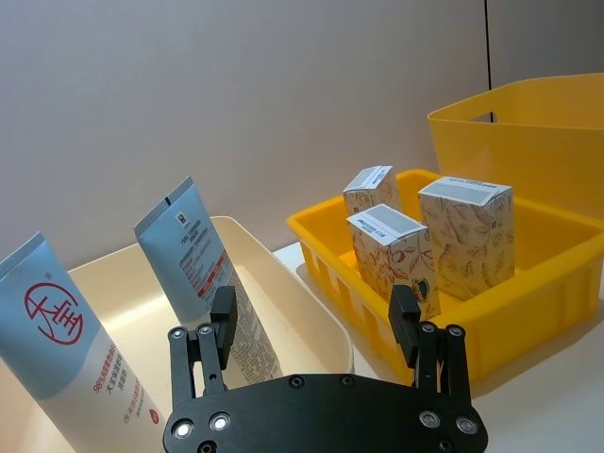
Comparing the squeeze tubes at column 193, row 258 with the cream bin at column 293, row 297, the object at greater depth is the cream bin.
In this photo, of point column 262, row 209 and point column 38, row 412, the more distant one is point column 262, row 209.
Measured from the camera, point column 450, row 68 is 21.0 inches away.
Measured in 3D, the distance from point column 262, row 209 to the squeeze tubes at column 193, row 258 is 11.2 inches.
The depth offset of point column 131, row 299 relative to point column 110, row 38 is 2.9 inches.
The distance from the camera to point column 553, row 371 is 9.8 inches.
Looking through the camera, point column 61, row 223 is about 16.3 inches away.
